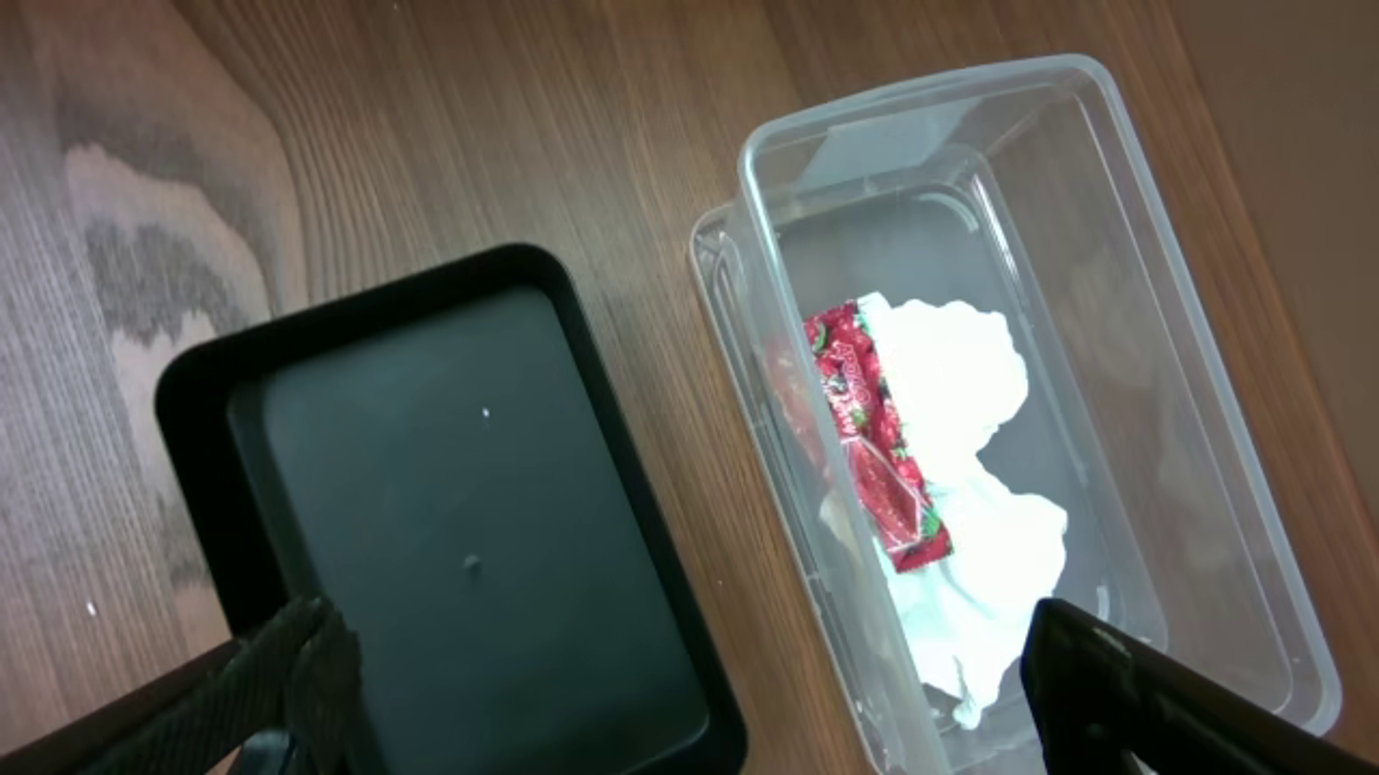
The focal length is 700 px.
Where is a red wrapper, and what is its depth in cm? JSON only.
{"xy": [888, 476], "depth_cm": 34.5}
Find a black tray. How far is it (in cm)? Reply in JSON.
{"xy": [410, 466], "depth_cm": 34.8}
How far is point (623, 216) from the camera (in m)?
0.383
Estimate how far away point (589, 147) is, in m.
0.385
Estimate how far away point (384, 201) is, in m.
0.363
